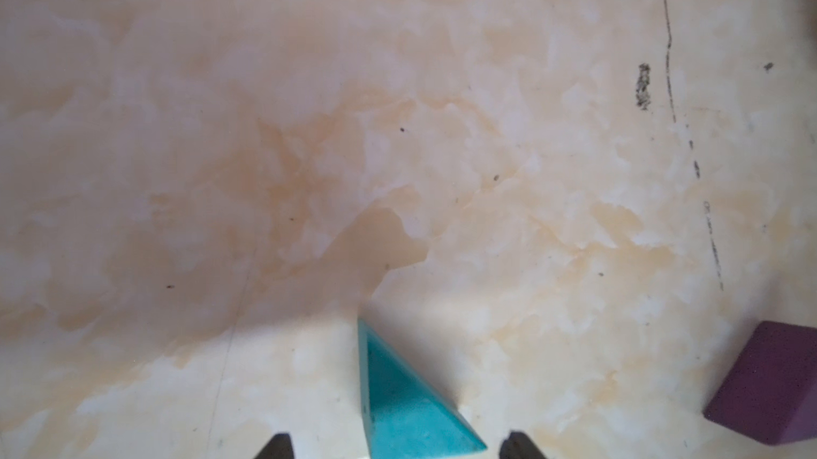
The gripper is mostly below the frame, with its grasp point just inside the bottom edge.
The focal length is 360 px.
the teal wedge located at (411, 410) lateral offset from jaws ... Right 0.2 in.
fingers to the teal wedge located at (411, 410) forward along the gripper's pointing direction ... 0.8 in.
